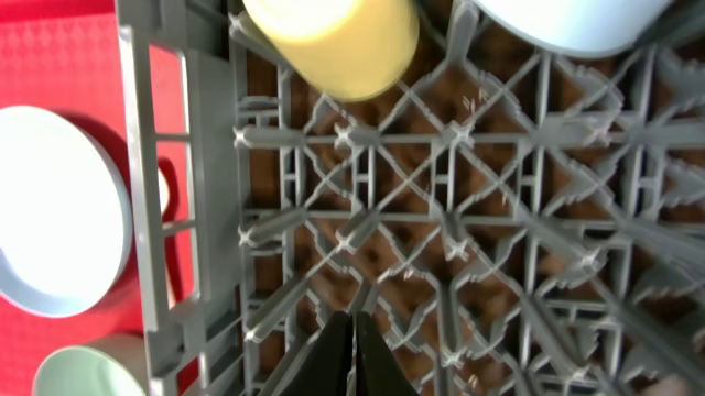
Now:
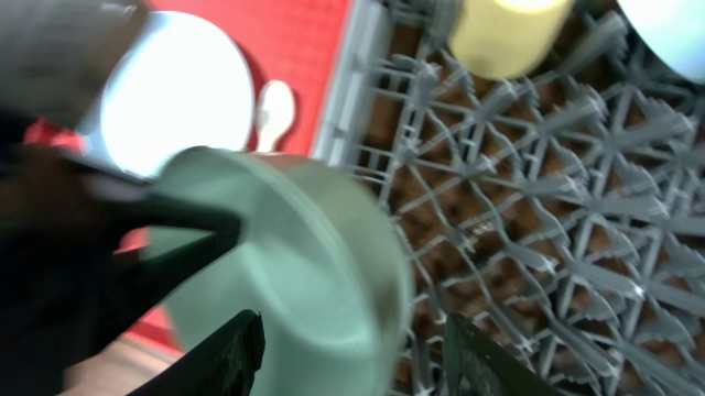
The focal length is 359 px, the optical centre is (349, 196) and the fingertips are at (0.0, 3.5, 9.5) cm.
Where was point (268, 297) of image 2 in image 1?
out of view
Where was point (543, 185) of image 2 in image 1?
[466, 211]
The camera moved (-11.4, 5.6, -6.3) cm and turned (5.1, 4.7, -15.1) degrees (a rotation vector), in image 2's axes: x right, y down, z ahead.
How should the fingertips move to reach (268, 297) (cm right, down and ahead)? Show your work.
Same point in image 1: out of view, so can't triangulate
Depth by eye: about 18.5 cm
Right of the camera = (x - centre x) * depth / focal length = (268 - 349) * 18.5 / 359 = -4.2 cm
Down from the camera = (y - centre y) * depth / focal length = (297 - 196) * 18.5 / 359 = 5.2 cm
Offset = (right, down, depth) - fingertips = (-4.2, 5.2, 18.5) - (0.0, 3.5, 9.5) = (-4.2, 1.7, 9.0) cm
Would the fingertips close on that exact spot? no
